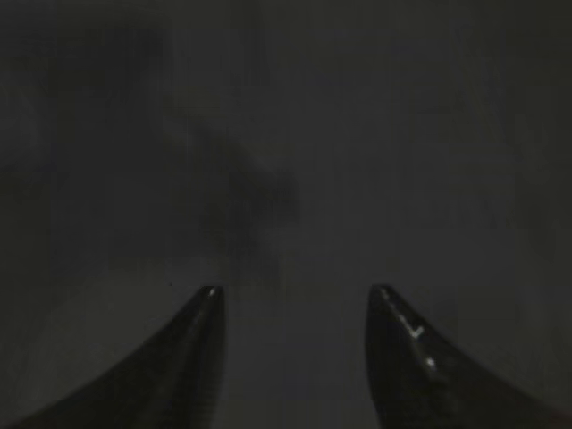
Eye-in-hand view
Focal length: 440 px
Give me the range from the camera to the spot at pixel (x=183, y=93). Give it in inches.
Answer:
8.6
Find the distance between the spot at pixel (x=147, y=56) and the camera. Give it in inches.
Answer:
8.6
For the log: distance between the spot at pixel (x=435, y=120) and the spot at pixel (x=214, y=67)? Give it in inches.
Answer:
4.6
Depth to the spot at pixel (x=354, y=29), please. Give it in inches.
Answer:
9.0
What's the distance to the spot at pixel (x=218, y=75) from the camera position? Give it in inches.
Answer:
8.7
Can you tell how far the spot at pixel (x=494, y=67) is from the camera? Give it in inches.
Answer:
9.3
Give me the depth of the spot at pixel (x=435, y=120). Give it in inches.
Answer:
9.2
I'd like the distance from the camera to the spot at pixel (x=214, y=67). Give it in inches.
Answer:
8.7
